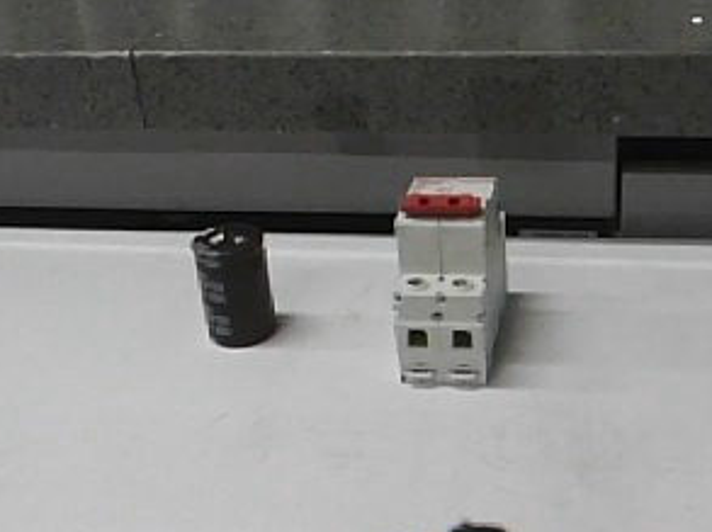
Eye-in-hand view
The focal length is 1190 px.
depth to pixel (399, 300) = 18 inches
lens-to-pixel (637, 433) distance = 17 inches
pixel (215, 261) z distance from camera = 19 inches
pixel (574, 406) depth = 18 inches
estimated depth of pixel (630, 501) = 16 inches
